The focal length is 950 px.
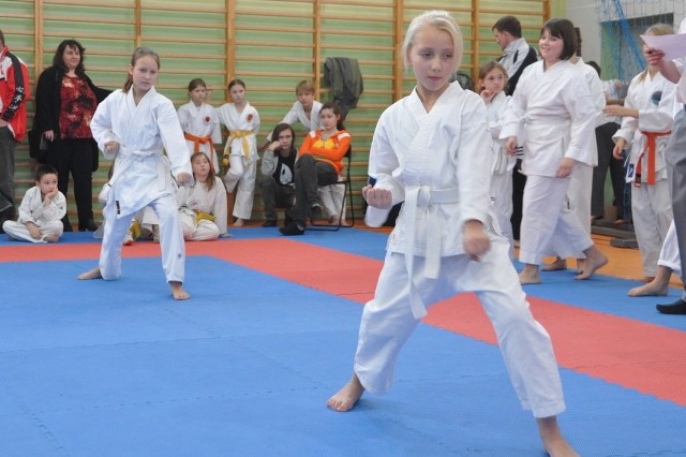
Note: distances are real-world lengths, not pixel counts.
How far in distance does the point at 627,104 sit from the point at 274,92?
196 inches

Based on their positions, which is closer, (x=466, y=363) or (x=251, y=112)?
(x=466, y=363)

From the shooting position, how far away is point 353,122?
10.6 m

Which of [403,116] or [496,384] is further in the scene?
[496,384]

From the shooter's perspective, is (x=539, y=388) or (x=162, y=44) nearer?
(x=539, y=388)

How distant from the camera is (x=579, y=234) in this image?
19.9 feet

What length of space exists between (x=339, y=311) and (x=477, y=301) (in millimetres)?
842

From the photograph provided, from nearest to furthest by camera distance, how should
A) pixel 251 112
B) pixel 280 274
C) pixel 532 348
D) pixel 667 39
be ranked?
1. pixel 532 348
2. pixel 667 39
3. pixel 280 274
4. pixel 251 112

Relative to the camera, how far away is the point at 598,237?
29.3ft

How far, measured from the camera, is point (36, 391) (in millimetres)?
3197

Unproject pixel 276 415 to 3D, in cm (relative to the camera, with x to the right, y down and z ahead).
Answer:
(-21, 58, 294)

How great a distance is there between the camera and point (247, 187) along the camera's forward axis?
384 inches

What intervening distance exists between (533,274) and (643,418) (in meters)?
3.03

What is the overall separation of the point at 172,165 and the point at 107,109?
70 cm

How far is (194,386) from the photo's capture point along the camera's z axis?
129 inches

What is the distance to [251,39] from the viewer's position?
33.0 ft

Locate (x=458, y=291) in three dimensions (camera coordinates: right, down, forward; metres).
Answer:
(0.33, 0.18, 2.71)

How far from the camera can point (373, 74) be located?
34.8ft

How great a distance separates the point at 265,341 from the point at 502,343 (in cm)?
171

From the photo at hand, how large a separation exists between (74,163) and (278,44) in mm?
2566

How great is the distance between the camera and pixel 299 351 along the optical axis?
3.86 metres

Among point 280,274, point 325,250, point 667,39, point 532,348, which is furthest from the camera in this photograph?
point 325,250

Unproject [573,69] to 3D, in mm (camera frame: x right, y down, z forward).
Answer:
(1368, -943, 5641)
